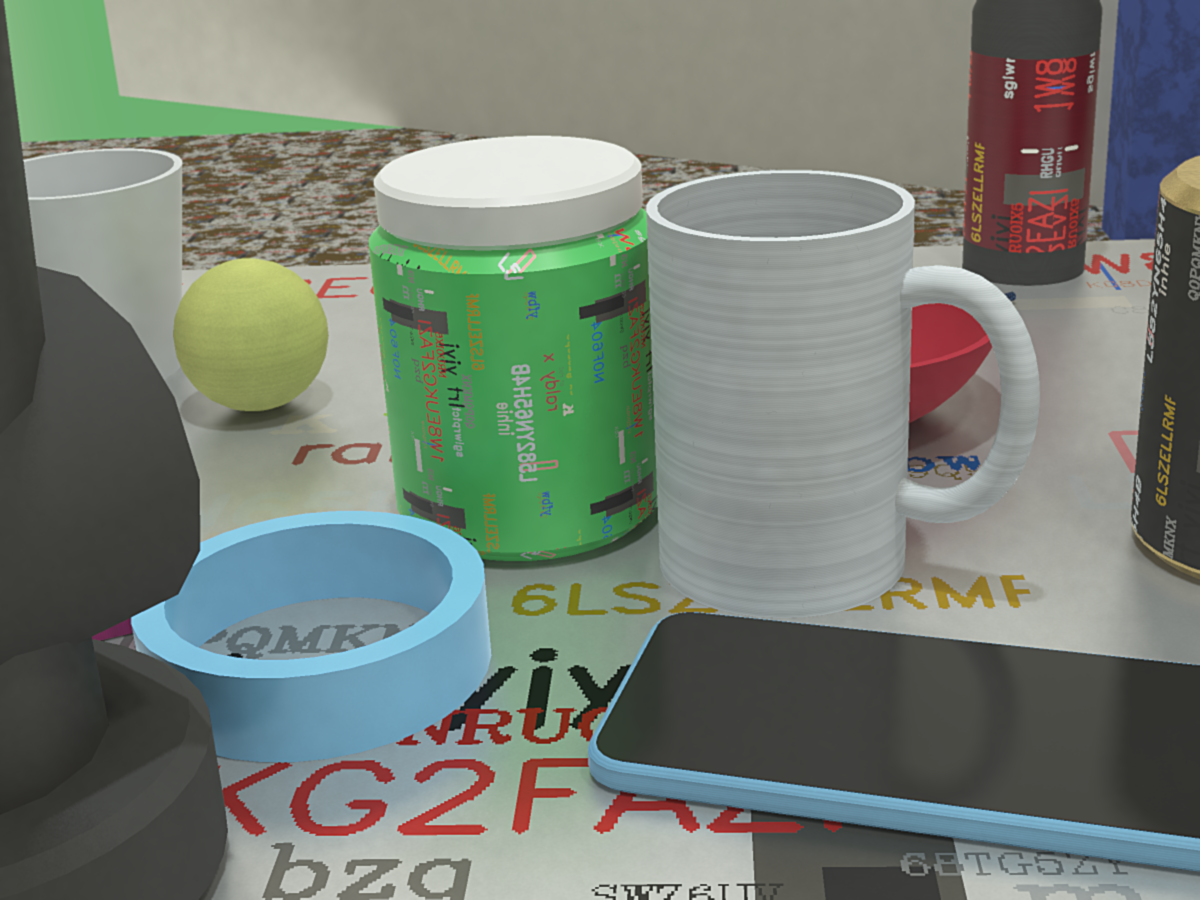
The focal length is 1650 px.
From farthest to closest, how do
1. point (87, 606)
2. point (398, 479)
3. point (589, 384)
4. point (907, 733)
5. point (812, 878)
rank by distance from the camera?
point (398, 479) > point (589, 384) > point (907, 733) > point (812, 878) > point (87, 606)

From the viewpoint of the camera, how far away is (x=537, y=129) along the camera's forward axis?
4.73m

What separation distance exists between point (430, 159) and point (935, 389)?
0.18 metres

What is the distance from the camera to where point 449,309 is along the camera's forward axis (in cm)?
46.5

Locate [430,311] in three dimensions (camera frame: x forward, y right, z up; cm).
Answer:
(46.8, -4.8, 3.9)

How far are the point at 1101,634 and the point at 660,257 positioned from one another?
0.15 metres

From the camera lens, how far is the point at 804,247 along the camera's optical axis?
418 millimetres

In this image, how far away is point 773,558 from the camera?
1.487 ft

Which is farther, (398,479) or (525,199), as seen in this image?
(398,479)

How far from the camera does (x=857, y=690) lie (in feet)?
1.34

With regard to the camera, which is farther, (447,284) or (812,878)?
(447,284)

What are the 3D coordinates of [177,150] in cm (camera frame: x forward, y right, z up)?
(488.1, -124.7, 88.4)

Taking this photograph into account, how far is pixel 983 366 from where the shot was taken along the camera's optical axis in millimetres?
630

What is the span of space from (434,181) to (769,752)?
0.634 ft

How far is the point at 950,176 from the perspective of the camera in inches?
159.32

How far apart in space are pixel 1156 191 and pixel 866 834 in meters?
3.31

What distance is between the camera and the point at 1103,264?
73.8cm
